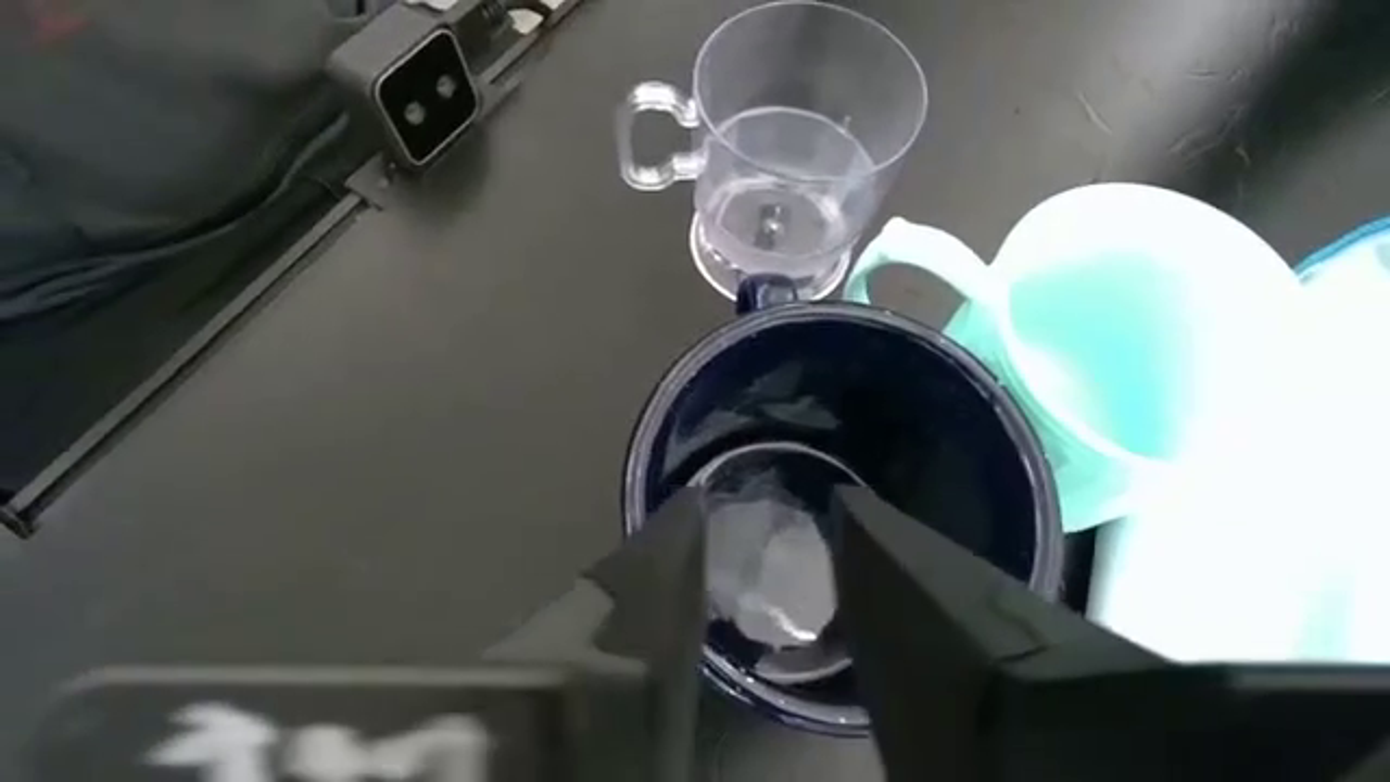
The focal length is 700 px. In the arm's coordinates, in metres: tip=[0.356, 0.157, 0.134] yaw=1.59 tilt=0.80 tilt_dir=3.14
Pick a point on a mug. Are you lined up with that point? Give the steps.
Mug: pixel (804, 107)
Where the gripper would land if lowered vertically: (727, 623)
Gap right in the image ≈ 0.026 m
Gap up in the image ≈ 0.164 m
Image right, in the arm's axes = (cos(yaw), sin(yaw)) = (cos(1.59), sin(1.59)) = (-0.019, 1.000)
Image up, in the arm's axes = (-sin(yaw), cos(yaw)) = (-1.000, -0.019)
Move = gap right * image right + gap up * image up = 0.026 * (-0.019, 1.000) + 0.164 * (-1.000, -0.019) = (-0.164, 0.023) m
Goal = tip + move = (0.356, 0.157) + (-0.164, 0.023) = (0.192, 0.180) m
Distance to move = sqrt((-0.164)^2 + 0.023^2) = 0.166 m
Lined up (within 0.02 m)? 0.166 >= 0.02, so no
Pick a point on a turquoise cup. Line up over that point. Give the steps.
Turquoise cup: pixel (1121, 318)
Where the gripper would land if lowered vertically: (727, 623)
Gap right in the image ≈ 0.119 m
Gap up in the image ≈ 0.082 m
Image right, in the arm's axes = (cos(yaw), sin(yaw)) = (cos(1.59), sin(1.59)) = (-0.019, 1.000)
Image up, in the arm's axes = (-sin(yaw), cos(yaw)) = (-1.000, -0.019)
Move = gap right * image right + gap up * image up = 0.119 * (-0.019, 1.000) + 0.082 * (-1.000, -0.019) = (-0.084, 0.117) m
Goal = tip + move = (0.356, 0.157) + (-0.084, 0.117) = (0.272, 0.274) m
Distance to move = sqrt((-0.084)^2 + 0.117^2) = 0.144 m
Lined up to begin with (within 0.02 m)? 0.144 >= 0.02, so no
